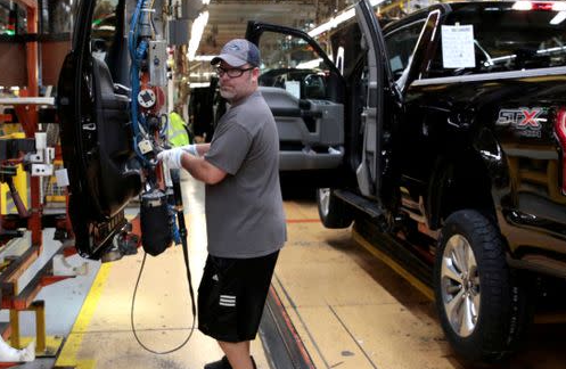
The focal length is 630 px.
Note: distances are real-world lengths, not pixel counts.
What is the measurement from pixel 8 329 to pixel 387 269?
3060 millimetres

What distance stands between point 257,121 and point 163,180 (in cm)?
54

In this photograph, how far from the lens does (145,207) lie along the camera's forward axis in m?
2.94

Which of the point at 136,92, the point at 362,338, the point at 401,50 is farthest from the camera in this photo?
the point at 401,50

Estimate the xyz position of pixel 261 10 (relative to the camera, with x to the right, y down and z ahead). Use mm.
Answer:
(-580, -4646, 16737)

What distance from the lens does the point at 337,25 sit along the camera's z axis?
11419 mm

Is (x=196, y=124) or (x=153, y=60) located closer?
(x=153, y=60)

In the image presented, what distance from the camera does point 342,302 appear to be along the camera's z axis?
15.1ft

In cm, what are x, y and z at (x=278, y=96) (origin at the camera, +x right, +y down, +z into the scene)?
(-4, -79, 566)

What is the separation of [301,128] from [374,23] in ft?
4.88

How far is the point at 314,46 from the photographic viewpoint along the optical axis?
4809 mm

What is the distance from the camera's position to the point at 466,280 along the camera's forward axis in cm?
339

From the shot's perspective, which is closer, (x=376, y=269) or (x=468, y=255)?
(x=468, y=255)

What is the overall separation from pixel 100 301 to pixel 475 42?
125 inches

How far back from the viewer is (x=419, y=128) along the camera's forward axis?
12.9 ft

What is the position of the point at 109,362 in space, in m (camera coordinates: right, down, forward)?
(-0.96, 0.99, 3.59)

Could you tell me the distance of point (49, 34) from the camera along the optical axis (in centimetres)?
449

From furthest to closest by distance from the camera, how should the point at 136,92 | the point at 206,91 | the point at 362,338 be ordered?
1. the point at 206,91
2. the point at 362,338
3. the point at 136,92

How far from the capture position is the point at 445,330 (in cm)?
356

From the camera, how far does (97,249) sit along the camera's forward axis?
289 centimetres

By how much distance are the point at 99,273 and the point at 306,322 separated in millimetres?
2010

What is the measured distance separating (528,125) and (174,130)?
6661 mm

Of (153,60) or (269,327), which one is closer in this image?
(153,60)
